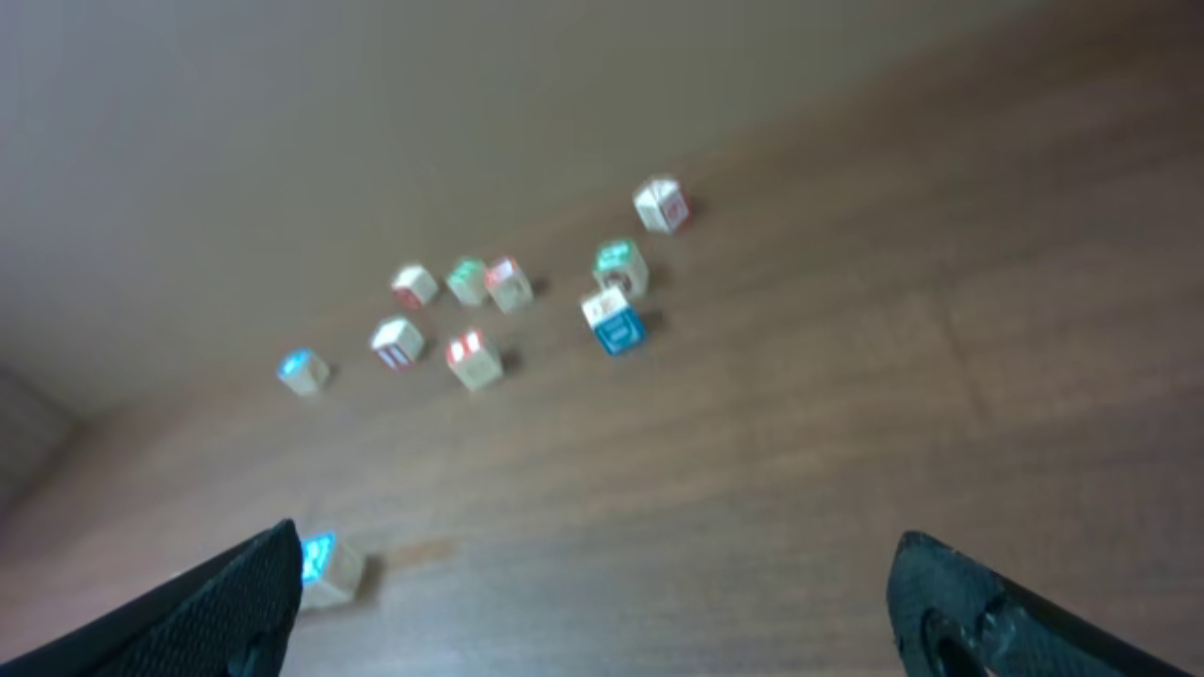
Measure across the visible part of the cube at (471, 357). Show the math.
Actual span ≈ 4.4 cm
Opposite edges: (454, 338), (492, 381)
Span in the image = √((492 - 454)² + (381 - 338)²) = 57 px
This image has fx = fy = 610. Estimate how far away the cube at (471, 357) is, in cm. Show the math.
Depth = focal length · actual span / span in the image = 610 · 4.4 / 57 = 47.1 cm
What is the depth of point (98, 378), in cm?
84.9
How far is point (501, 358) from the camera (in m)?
0.484
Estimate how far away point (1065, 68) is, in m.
0.417
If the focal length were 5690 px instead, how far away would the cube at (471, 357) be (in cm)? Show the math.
Depth = focal length · actual span / span in the image = 5690 · 4.4 / 57 = 439.2 cm
